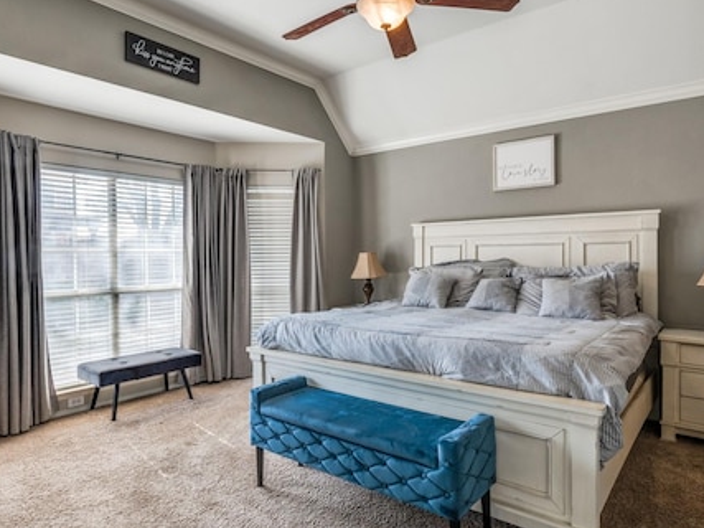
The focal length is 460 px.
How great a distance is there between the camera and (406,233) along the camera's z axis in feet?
16.4

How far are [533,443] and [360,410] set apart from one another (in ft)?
2.60

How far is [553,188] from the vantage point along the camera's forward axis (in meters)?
4.15

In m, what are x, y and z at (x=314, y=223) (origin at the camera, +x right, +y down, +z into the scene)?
(-0.42, -0.43, 4.87)

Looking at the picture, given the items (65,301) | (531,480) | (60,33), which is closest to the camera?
(531,480)

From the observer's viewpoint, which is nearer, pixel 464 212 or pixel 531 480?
pixel 531 480

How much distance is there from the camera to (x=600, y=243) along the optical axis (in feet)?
12.6

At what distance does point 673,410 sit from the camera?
3221mm

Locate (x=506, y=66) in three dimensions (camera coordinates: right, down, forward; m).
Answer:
(1.27, -1.63, 3.88)

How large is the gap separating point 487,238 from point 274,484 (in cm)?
290

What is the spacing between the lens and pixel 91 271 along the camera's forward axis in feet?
12.7

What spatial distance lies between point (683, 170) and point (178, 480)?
13.5 feet

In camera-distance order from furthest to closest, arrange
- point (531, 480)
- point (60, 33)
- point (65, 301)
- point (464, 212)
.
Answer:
1. point (464, 212)
2. point (65, 301)
3. point (60, 33)
4. point (531, 480)

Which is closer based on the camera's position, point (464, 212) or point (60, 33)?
point (60, 33)

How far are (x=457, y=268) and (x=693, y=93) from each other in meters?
2.12

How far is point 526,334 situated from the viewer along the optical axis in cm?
260

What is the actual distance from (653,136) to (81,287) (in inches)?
189

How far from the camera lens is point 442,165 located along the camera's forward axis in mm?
4738

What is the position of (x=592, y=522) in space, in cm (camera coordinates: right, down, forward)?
(96, 104, 192)

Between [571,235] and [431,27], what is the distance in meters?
2.05

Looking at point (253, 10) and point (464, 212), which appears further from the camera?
point (464, 212)

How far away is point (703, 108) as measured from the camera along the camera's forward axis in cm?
353

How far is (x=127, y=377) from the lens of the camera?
11.6ft
